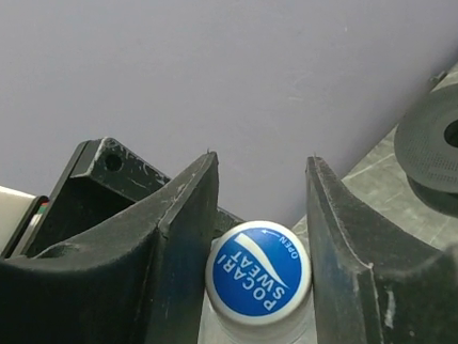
Operator: Looking at this photo, what's the depth of the blue-and-white label? Tell me briefly.
Robot: About 12.2 cm.
Operator: Not the length, the width: how wide is the blue-and-white label? Tell me briefly.
Robot: Looks like 2.3 cm.
